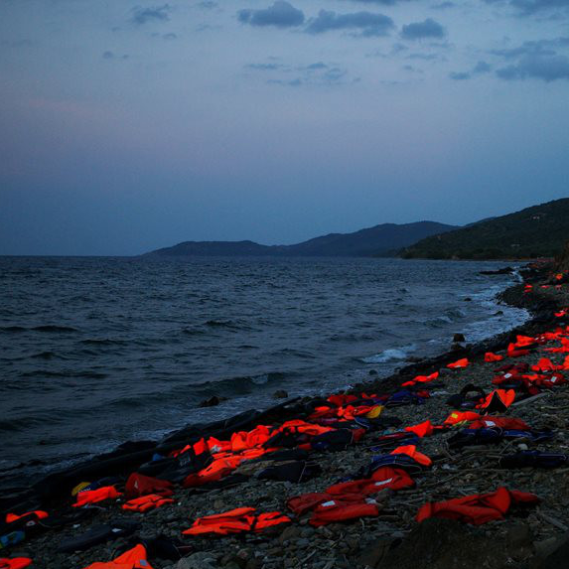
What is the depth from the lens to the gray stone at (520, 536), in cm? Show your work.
Edges: (504, 536), (532, 536)
True size across the view ~ 21.7 cm
Apparent size = 532 - 504 = 28 px
Focal length ~ 560 px
Distance from the camera = focal length * true size / apparent size = 560 * 21.7 / 28 = 434.0 cm
